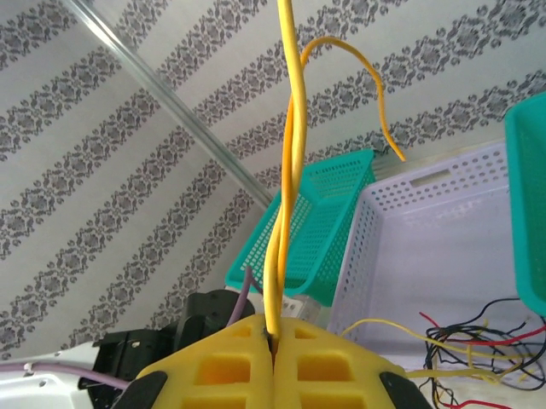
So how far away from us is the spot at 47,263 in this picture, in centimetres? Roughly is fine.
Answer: 72
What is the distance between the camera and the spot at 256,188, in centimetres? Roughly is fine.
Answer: 109
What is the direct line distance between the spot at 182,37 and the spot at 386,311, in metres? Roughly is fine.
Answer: 0.73
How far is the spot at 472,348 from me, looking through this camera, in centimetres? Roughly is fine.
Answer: 41
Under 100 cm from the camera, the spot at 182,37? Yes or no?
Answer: Yes.
